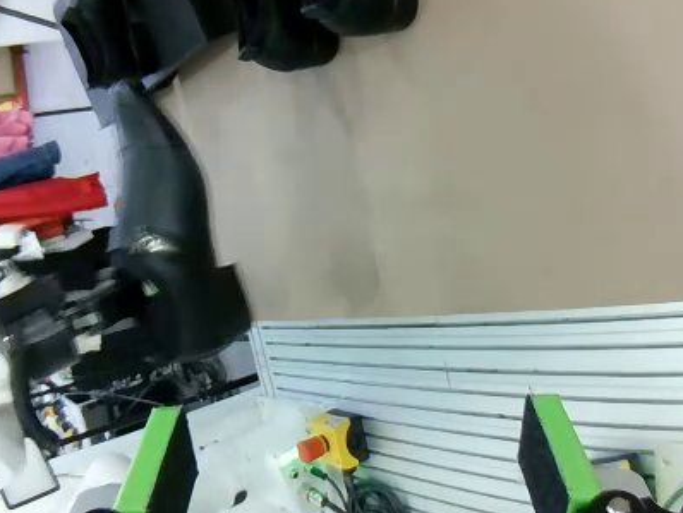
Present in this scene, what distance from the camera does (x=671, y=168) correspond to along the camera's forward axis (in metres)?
0.38

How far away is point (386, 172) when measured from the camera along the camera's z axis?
0.61 m

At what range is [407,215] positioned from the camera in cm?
59.8

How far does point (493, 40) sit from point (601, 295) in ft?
0.72

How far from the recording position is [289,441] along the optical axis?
3.454 feet

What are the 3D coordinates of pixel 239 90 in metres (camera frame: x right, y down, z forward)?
(-0.133, -0.215, 0.783)

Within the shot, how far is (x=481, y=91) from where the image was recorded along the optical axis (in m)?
0.50

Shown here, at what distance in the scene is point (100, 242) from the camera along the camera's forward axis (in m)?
2.14

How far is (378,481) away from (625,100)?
766mm

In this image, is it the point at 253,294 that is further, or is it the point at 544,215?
the point at 253,294

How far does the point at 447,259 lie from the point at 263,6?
298 millimetres

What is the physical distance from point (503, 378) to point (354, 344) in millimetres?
283

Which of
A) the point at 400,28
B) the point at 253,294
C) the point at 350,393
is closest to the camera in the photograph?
the point at 400,28

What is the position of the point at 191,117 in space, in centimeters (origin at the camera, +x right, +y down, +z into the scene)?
(-22.4, -20.6, 89.9)

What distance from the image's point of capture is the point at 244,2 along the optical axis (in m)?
0.59

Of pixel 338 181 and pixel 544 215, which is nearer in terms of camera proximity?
pixel 544 215

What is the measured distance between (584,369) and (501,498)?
9.82 inches

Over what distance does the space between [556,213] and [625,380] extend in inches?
9.48

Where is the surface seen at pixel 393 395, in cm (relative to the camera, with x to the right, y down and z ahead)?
(7.7, 20.5, 90.2)

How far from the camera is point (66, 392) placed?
9.837 feet

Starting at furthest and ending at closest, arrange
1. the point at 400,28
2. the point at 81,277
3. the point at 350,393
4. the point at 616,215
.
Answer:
the point at 81,277
the point at 350,393
the point at 400,28
the point at 616,215

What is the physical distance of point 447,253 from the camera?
22.39 inches

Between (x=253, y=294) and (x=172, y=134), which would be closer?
(x=172, y=134)
